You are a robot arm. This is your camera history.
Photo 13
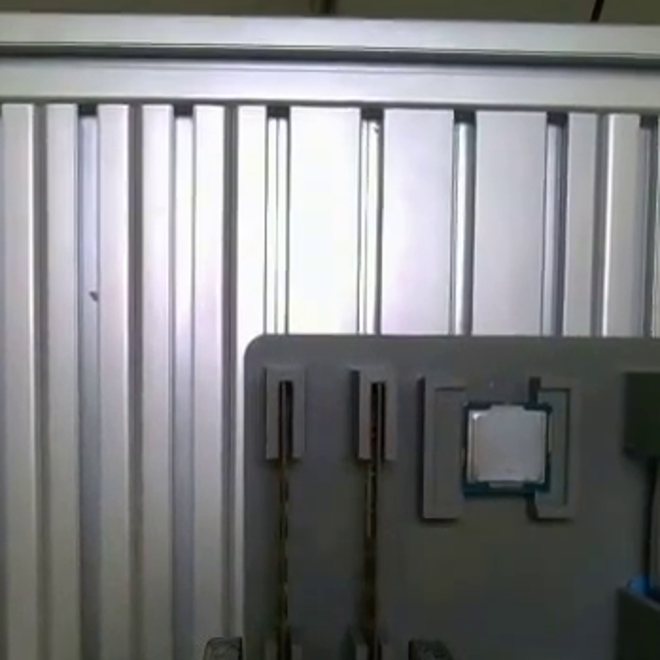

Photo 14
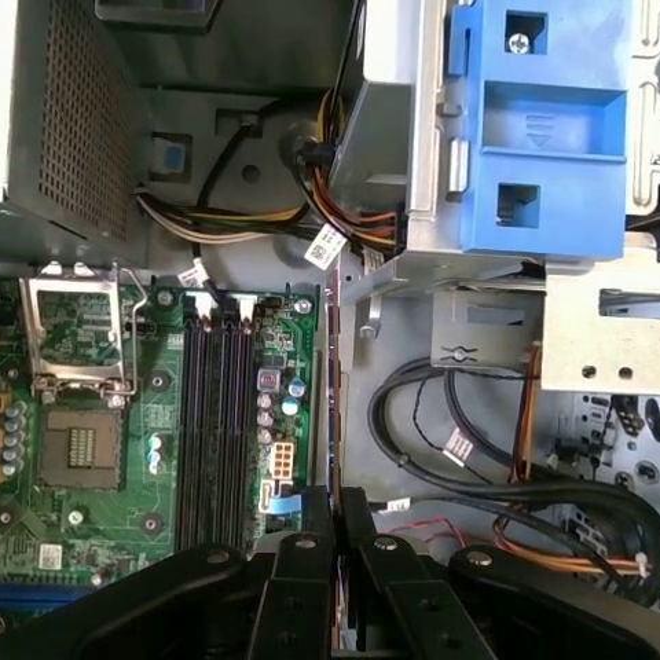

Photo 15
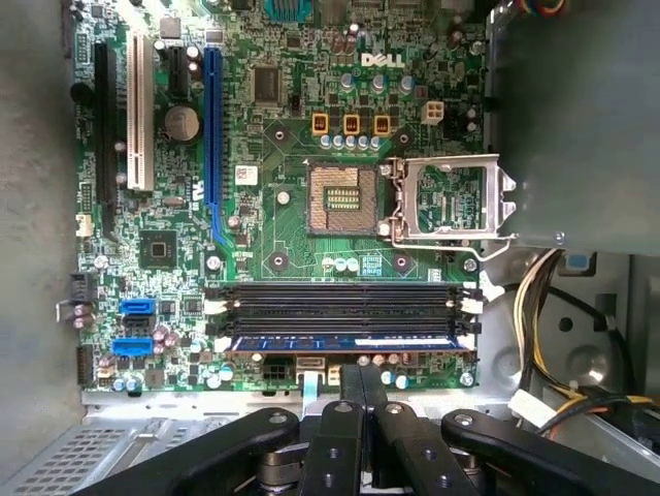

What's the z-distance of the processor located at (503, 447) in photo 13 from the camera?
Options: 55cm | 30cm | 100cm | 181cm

30cm

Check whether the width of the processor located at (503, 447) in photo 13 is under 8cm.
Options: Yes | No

Yes

